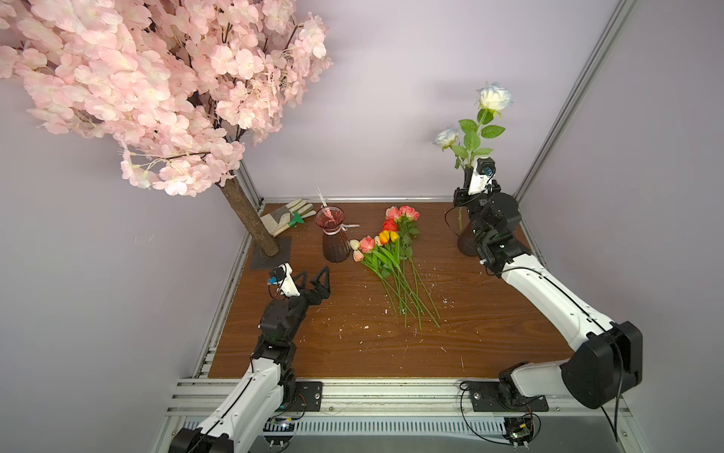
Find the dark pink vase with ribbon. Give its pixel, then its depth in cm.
(336, 247), 96.5 cm
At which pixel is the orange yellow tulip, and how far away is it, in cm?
(386, 237), 105.1 cm
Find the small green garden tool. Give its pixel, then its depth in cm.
(297, 218), 112.8 cm
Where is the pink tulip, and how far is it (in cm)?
(367, 243), 103.0 cm
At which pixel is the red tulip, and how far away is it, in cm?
(391, 224), 108.2 cm
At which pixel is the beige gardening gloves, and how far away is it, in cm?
(272, 221), 116.8 cm
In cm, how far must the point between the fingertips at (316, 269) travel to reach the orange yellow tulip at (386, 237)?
33.8
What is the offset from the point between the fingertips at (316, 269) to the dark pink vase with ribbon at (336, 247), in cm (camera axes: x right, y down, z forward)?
3.9, -5.1, 15.5
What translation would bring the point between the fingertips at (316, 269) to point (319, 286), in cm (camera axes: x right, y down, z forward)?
2.7, 2.9, -9.1
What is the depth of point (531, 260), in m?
0.54
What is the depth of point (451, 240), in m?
1.08
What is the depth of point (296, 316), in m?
0.70
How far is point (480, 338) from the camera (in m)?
0.85
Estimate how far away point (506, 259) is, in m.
0.55
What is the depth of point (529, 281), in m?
0.51
